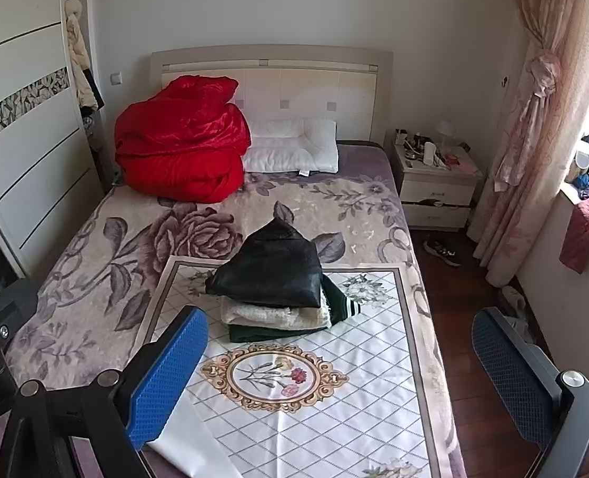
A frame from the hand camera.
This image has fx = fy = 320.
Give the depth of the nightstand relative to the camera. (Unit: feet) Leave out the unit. 5.8
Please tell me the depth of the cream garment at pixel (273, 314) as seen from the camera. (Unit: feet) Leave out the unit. 3.4
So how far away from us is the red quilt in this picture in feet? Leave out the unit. 4.9
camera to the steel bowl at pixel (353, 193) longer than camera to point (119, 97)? Can't see any steel bowl
